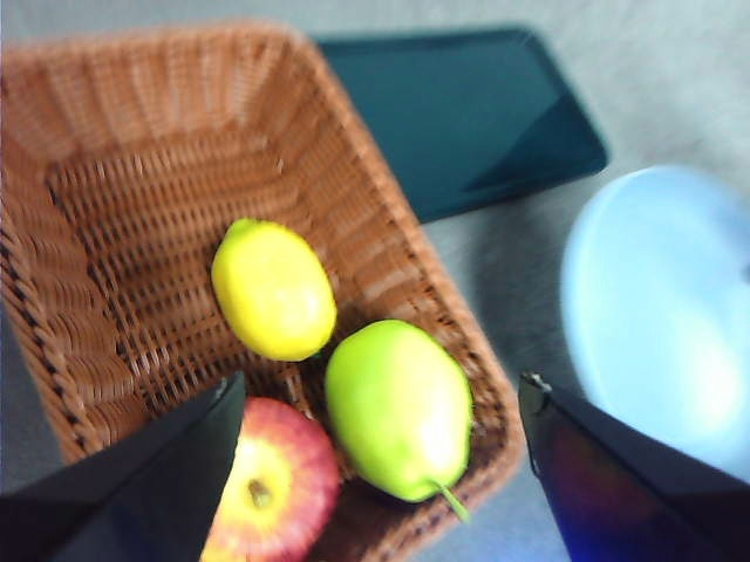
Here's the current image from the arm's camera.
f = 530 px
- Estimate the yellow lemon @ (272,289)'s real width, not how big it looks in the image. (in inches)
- around 2.2 inches
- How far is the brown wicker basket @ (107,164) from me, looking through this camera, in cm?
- around 30.1 centimetres
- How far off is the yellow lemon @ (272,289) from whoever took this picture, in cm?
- around 25.4 centimetres
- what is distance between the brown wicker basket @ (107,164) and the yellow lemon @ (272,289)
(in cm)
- around 13.2 centimetres
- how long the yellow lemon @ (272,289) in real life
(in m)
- around 0.078 metres
